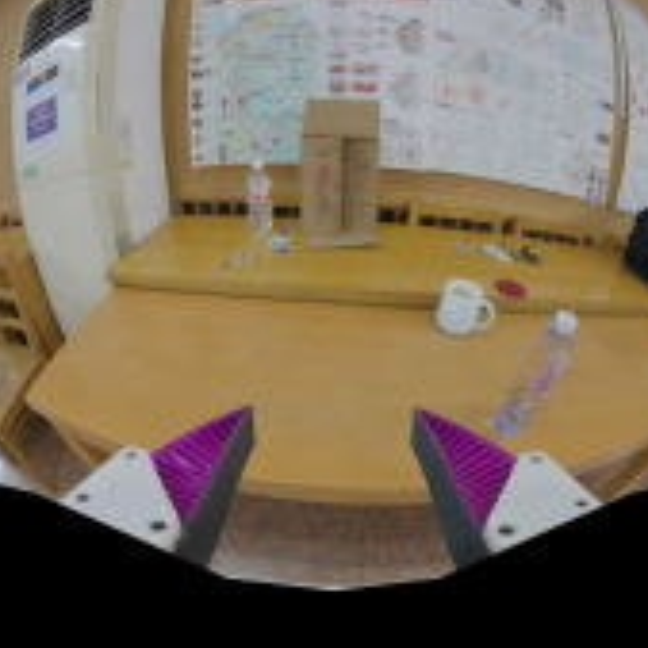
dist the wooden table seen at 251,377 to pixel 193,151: 90.7 cm
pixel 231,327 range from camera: 69.6 cm
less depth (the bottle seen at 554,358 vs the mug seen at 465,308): The bottle
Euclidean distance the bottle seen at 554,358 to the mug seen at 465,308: 28.5 cm
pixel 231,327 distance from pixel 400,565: 96.3 cm
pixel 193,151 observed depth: 103.3 cm
